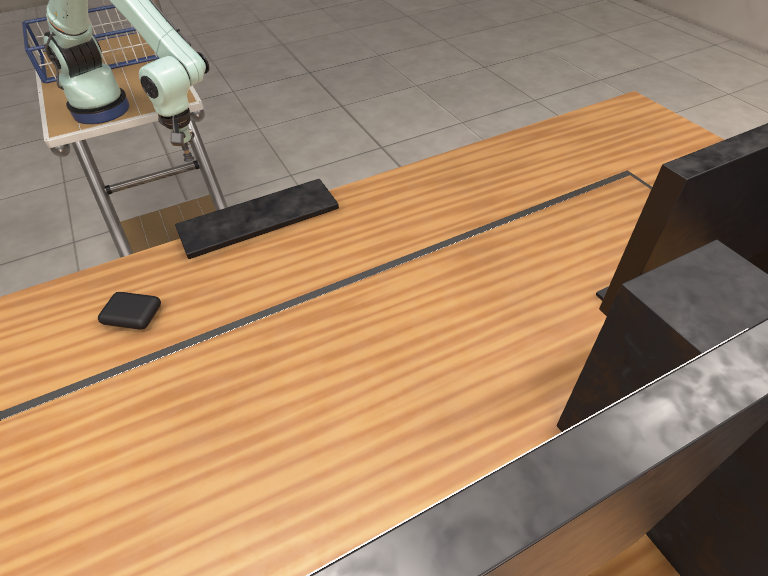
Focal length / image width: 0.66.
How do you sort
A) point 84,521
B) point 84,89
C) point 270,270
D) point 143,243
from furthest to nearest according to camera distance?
point 143,243 > point 84,89 > point 270,270 > point 84,521

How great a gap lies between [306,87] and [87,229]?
185.8cm

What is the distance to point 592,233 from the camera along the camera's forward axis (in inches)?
57.45

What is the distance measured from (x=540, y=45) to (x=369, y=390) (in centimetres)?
397.0

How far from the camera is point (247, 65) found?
404.9 centimetres

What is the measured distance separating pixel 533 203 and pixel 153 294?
1112mm

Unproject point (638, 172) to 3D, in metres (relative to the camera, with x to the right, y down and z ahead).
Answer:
(0.819, -0.372, 1.651)

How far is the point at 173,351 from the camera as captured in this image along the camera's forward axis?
1211mm

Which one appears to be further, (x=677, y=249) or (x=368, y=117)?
(x=368, y=117)

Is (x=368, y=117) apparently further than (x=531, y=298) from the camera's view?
Yes

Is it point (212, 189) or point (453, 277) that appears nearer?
point (453, 277)

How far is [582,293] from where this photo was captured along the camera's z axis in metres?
1.307

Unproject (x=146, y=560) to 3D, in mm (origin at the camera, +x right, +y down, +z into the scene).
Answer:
(-420, 482, 907)

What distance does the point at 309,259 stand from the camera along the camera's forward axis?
1.415m

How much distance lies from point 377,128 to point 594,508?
10.664 ft

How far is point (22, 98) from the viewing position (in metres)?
3.765

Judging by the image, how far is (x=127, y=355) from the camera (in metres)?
1.210

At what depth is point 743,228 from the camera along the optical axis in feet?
3.455

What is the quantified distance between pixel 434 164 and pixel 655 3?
4.274 m

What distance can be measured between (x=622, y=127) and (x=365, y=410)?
4.694ft

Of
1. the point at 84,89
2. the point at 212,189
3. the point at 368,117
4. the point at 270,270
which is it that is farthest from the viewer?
the point at 368,117

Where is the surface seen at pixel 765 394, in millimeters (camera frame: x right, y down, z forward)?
(287, 80, 386)

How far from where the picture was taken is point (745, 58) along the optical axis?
12.861 feet
